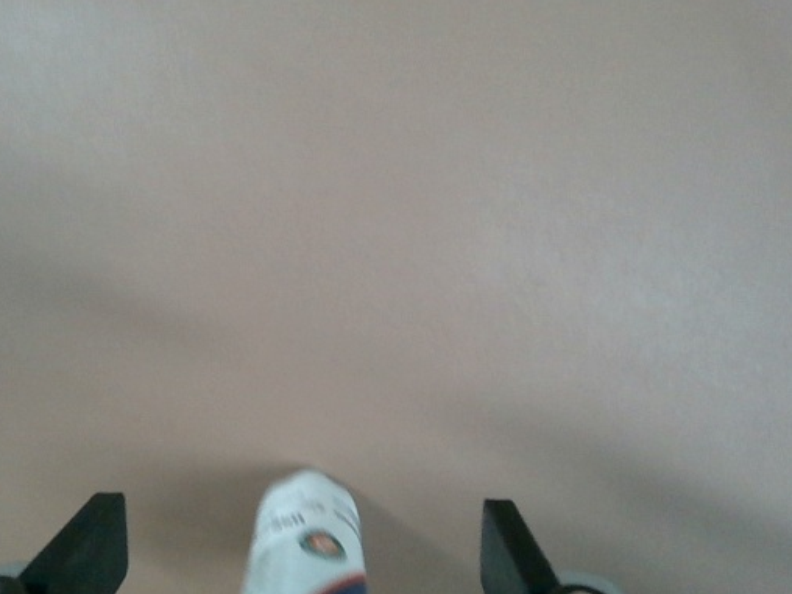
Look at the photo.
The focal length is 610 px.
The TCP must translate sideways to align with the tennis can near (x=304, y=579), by 1.0cm left.
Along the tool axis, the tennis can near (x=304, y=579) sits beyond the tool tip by 14.8cm.
